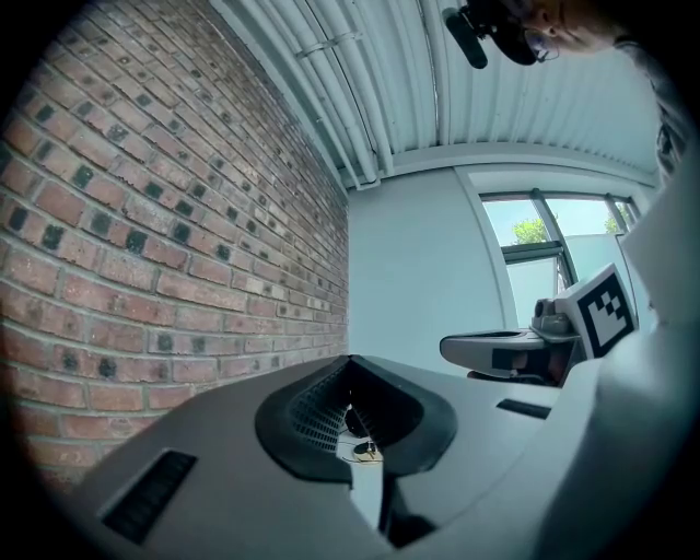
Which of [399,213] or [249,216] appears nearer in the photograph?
[249,216]

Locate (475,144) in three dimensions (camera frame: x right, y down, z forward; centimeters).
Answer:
(120.0, -128.2, 108.6)

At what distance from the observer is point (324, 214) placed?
0.984 meters

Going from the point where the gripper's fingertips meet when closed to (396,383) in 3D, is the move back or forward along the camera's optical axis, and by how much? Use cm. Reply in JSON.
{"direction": "back", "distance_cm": 4.4}

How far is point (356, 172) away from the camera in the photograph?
1.370 meters

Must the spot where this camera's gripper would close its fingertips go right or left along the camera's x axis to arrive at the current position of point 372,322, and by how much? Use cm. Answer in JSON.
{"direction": "right", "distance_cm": 15.3}

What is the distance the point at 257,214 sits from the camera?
0.491 metres

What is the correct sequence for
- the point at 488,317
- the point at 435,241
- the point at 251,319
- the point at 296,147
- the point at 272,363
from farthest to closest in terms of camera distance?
the point at 435,241, the point at 488,317, the point at 296,147, the point at 272,363, the point at 251,319

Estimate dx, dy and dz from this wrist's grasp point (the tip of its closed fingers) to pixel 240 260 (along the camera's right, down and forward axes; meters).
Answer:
(-0.320, -0.105, 0.312)

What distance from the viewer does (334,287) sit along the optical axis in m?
1.016

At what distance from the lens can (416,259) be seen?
1.143 metres

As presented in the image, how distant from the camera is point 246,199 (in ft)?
1.465

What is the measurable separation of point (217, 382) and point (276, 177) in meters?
0.723

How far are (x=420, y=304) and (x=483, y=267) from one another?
525 millimetres

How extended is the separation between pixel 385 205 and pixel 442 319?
3.429 feet

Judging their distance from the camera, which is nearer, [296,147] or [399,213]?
[296,147]

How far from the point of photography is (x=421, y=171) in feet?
4.431

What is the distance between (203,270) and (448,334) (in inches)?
47.65

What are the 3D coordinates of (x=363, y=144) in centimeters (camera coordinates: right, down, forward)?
(9.5, -89.4, 92.2)

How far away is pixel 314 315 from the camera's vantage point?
76.8 cm

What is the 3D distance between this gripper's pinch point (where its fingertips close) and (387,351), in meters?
1.050

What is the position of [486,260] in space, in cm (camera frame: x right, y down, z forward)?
(95.4, -12.7, 96.0)

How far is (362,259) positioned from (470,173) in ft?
4.280

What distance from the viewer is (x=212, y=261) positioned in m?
0.342

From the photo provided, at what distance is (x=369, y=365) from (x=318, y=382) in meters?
0.031

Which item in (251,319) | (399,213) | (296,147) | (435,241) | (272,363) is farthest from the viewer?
(399,213)

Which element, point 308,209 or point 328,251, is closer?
point 308,209
